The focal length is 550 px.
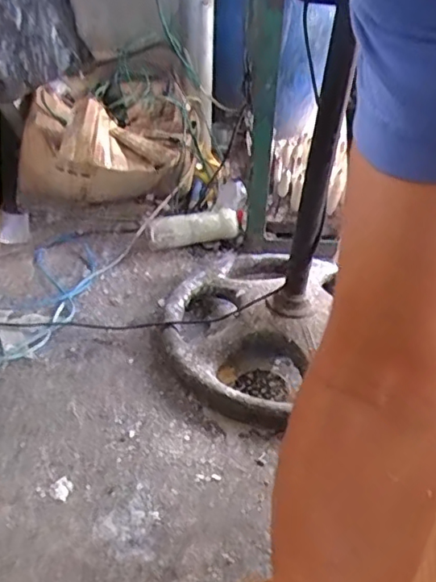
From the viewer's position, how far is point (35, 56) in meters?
1.21

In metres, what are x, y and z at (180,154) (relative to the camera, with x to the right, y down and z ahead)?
(-0.083, -0.312, 1.328)

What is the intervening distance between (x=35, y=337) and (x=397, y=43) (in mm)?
870

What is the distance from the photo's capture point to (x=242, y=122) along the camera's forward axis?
4.155ft

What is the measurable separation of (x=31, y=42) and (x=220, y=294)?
64.1 centimetres

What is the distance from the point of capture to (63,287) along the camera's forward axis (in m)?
1.11

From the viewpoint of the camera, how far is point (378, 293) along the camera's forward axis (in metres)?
0.26

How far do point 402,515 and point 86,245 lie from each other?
3.440 ft

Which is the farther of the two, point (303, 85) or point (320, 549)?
point (303, 85)

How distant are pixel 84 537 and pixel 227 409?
0.924 feet

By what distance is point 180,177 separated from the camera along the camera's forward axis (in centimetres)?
132.7

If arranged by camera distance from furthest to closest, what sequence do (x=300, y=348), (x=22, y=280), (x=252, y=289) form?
1. (x=22, y=280)
2. (x=252, y=289)
3. (x=300, y=348)

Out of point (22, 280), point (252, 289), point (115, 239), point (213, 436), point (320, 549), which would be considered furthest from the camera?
point (115, 239)

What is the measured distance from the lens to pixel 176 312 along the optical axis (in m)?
1.02

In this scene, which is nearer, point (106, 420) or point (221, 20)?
point (106, 420)

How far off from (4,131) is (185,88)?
46.4cm

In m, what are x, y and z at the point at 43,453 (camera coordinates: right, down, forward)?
(-0.250, 0.234, 0.791)

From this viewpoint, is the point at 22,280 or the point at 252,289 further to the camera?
the point at 22,280

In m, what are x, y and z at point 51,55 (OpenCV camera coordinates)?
(-0.363, -0.513, 1.307)

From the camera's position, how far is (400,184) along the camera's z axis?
241 mm

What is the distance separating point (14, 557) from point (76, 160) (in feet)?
2.68

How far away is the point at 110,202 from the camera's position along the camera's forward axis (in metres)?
1.37

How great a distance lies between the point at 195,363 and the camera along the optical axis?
0.92m
